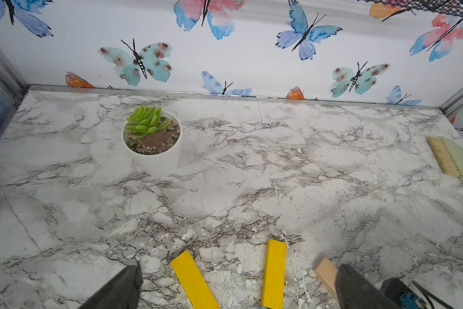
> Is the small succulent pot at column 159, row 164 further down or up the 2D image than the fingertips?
The small succulent pot at column 159, row 164 is further up in the 2D image.
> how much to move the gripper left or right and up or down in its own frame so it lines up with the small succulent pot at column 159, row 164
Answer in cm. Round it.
The alignment correction needed for the small succulent pot at column 159, row 164 in the gripper's own frame is 12 cm to the left and 7 cm down.
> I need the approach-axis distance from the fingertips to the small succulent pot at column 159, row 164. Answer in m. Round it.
Still 0.23 m.
